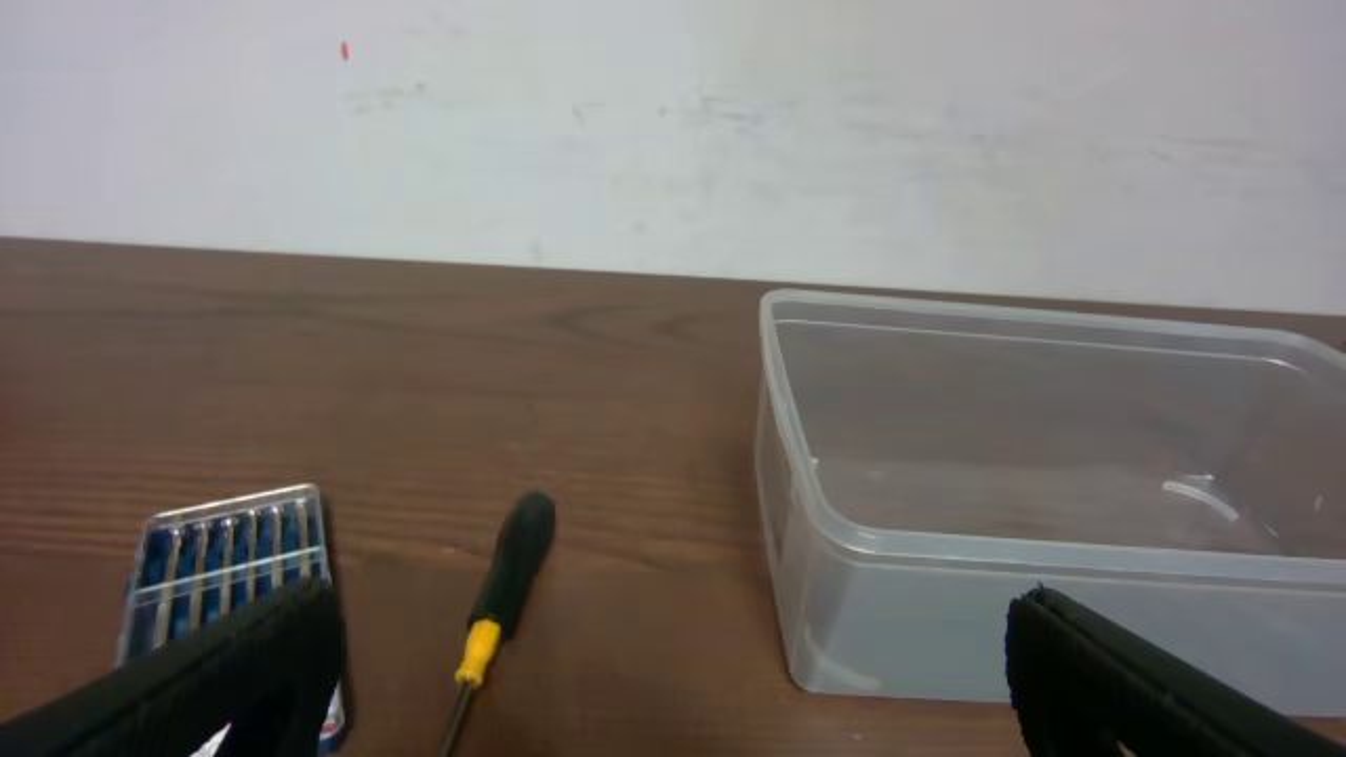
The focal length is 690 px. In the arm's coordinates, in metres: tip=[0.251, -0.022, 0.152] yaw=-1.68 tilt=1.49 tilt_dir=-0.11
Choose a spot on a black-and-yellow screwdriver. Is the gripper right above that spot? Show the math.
Black-and-yellow screwdriver: pixel (531, 524)
Spot straight below the gripper: below the picture
Gap right in the picture ≈ -0.057 m
Gap up in the picture ≈ 0.188 m
Picture right, in the arm's axes = (cos(yaw), sin(yaw)) = (cos(-1.68), sin(-1.68)) = (-0.109, -0.994)
Picture up, in the arm's axes = (-sin(yaw), cos(yaw)) = (0.994, -0.109)
Move = gap right × picture right + gap up × picture up = -0.057 × (-0.109, -0.994) + 0.188 × (0.994, -0.109) = (0.193, 0.036) m
Target = tip + move = (0.251, -0.022) + (0.193, 0.036) = (0.444, 0.014) m
Length of the move = √(0.193² + 0.036²) = 0.196 m
Lined up (within 0.02 m)? 0.196 ≥ 0.02, so no
